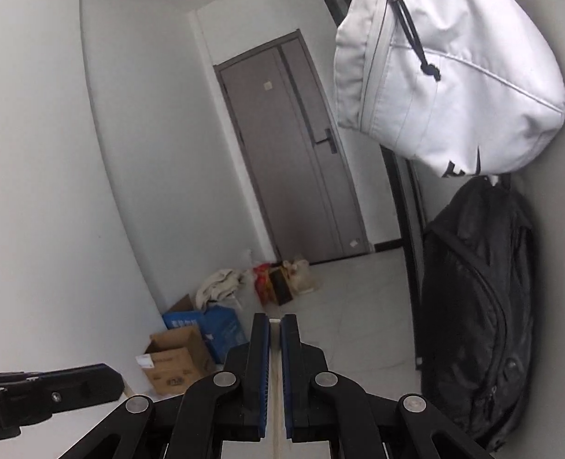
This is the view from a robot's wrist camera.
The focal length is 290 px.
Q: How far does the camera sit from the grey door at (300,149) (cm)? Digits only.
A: 232.4
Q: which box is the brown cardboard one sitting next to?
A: the brown cardboard box is next to a blue box.
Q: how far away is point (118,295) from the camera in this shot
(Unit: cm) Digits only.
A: 105.1
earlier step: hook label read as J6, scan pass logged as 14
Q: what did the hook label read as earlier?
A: it read as J6
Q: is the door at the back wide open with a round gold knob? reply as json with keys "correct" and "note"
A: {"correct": false, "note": "the door is closed and has a dark lever-style handle"}
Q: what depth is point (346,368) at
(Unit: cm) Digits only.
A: 108.6
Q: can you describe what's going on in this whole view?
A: it's a tilted view of a light-walled entryway with a closed grey-brown door at the back and some boxes and other items on the pale floor by the left wall. a white bag and a black backpack hang on the right side. dark gripper fingers reach in from the bottom, with a thin pale stick between them.
